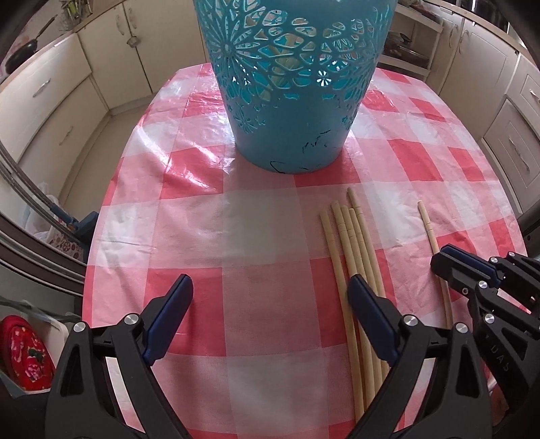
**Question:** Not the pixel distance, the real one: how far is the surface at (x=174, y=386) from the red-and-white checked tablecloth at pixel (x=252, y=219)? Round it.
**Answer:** Around 13cm.

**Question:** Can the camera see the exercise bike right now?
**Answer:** No.

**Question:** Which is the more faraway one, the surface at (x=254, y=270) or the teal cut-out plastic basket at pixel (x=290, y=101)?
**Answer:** The surface at (x=254, y=270).

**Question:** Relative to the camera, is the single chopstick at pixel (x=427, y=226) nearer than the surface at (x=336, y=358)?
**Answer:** No.

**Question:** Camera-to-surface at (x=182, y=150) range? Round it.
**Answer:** Around 18cm.

